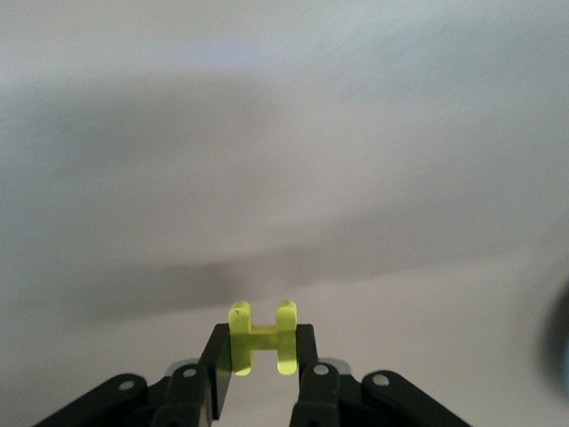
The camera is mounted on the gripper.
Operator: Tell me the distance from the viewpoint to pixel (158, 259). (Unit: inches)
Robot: Maybe 8.0 inches.
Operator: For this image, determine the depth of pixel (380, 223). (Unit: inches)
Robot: 8.4 inches, roughly.
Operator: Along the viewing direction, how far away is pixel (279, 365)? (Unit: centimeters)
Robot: It's roughly 15.0 centimeters from the lens.
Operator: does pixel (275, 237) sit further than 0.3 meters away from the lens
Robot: No
